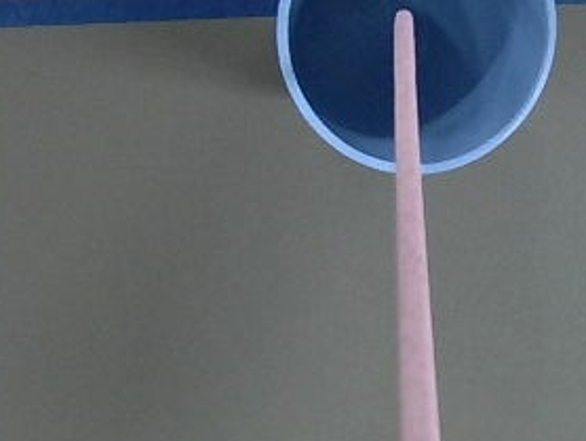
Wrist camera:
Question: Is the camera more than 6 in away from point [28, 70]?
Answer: Yes

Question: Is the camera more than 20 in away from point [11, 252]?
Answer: No

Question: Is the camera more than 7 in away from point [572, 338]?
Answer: Yes

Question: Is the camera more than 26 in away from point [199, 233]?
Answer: No

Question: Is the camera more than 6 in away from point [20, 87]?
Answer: Yes

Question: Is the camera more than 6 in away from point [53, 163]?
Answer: Yes

